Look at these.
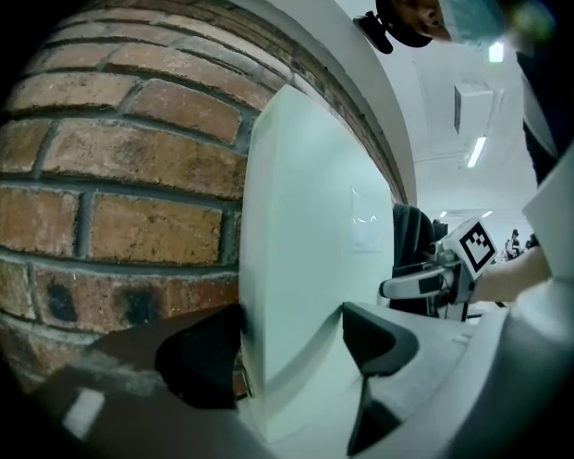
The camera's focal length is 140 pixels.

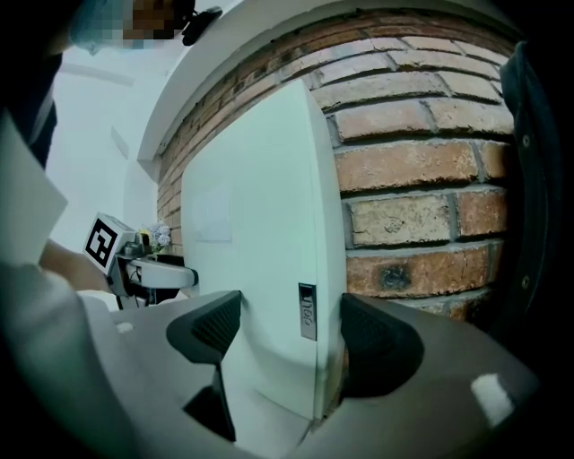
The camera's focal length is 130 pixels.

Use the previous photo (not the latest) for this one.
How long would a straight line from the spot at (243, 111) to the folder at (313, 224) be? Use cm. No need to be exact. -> About 15 cm apart.
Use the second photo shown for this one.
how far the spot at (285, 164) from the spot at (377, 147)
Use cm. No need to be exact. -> Looks like 12 cm.
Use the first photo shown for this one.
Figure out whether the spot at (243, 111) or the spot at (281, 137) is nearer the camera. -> The spot at (281, 137) is nearer the lens.
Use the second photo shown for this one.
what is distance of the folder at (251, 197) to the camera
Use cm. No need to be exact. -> 9 cm, roughly.
